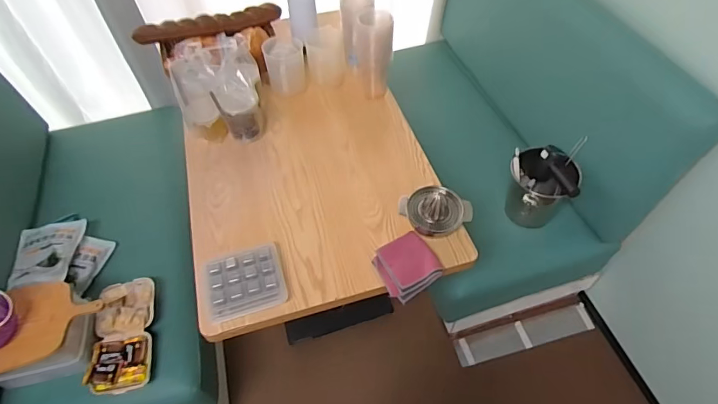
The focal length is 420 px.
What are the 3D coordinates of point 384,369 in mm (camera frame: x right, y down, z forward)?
(82, 548, 1394)

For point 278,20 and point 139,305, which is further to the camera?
point 278,20

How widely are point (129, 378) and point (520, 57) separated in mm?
1537

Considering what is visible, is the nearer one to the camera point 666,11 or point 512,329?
point 666,11

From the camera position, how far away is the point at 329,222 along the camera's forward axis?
3.317 ft

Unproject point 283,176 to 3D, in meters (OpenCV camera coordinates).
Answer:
(-0.197, -0.067, 1.106)

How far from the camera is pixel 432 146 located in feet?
4.53

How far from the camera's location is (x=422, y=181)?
3.473ft

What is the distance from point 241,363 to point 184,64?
3.589 ft

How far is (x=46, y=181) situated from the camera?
65.44 inches

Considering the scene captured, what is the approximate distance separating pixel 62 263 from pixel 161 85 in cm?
88.7

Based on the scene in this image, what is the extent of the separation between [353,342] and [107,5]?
1.44 m

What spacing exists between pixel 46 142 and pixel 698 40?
2225 mm

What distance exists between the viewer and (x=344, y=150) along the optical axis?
1.17m

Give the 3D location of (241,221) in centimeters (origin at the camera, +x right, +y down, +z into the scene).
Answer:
(-28.8, 4.8, 103.6)

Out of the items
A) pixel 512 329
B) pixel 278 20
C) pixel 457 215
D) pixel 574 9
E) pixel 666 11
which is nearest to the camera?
pixel 457 215

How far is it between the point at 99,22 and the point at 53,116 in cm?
57.7

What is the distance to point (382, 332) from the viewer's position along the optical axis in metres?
1.45

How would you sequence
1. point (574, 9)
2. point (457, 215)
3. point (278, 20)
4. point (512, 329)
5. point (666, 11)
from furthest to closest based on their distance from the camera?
point (512, 329) → point (278, 20) → point (574, 9) → point (666, 11) → point (457, 215)

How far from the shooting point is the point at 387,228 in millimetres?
985

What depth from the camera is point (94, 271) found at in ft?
4.35

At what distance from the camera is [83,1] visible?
1496 mm
